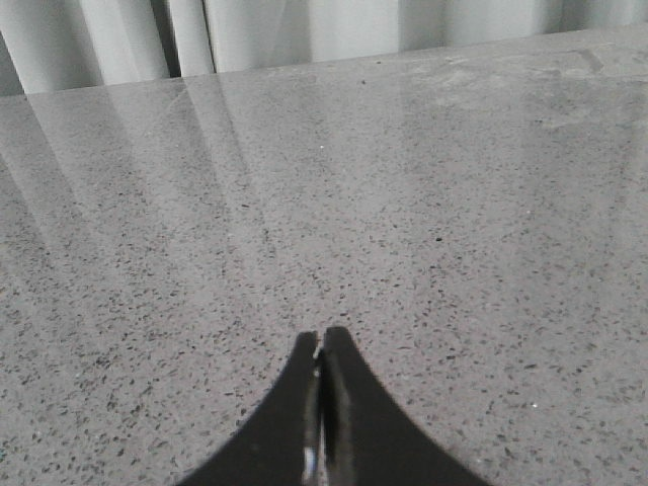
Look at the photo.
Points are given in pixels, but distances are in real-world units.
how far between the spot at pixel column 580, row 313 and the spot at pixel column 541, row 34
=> 0.482 m
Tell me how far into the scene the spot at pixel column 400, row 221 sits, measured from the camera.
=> 0.275 m
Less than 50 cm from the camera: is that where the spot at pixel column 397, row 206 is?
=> Yes
